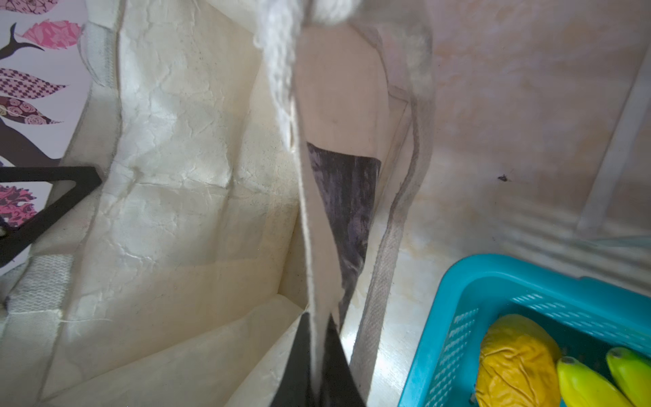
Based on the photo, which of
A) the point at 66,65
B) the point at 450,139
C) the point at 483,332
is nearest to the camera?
the point at 483,332

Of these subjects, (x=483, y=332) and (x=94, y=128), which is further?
(x=483, y=332)

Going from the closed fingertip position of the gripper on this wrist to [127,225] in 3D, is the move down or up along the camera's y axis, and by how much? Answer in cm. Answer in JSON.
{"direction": "up", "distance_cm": 2.2}

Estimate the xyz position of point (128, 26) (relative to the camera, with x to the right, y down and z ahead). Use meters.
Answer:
(-0.144, -0.119, 0.174)

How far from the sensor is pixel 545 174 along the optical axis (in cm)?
22.0

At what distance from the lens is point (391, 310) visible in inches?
10.70

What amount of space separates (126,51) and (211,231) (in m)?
0.173

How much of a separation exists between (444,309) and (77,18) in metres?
0.630

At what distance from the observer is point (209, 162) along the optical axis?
250 mm

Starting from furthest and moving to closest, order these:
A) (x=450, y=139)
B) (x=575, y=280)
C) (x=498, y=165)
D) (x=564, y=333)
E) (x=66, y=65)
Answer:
(x=66, y=65)
(x=450, y=139)
(x=498, y=165)
(x=564, y=333)
(x=575, y=280)

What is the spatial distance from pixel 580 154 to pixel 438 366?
221mm

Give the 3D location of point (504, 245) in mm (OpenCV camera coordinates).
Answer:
(188, 49, 228)

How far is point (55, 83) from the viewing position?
0.380m

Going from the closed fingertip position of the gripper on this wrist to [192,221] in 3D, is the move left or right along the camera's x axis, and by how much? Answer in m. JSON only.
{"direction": "left", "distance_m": 0.134}

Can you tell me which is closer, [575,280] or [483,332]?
[575,280]

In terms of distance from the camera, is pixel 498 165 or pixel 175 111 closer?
pixel 175 111

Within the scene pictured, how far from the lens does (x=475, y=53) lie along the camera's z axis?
273 millimetres

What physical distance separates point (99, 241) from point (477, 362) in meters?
0.363

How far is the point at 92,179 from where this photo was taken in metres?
0.193

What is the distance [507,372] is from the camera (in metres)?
0.171

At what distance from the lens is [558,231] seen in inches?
8.21

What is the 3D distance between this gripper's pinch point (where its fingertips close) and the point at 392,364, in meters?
0.231

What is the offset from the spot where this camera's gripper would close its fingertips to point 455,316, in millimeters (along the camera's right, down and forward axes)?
(99, 31, 66)

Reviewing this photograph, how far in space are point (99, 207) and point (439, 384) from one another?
31.7 cm

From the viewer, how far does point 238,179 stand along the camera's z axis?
0.280m

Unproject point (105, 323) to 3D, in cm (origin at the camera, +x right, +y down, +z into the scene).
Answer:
(-18.6, 10.8, 20.2)

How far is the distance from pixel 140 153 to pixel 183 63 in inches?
3.41
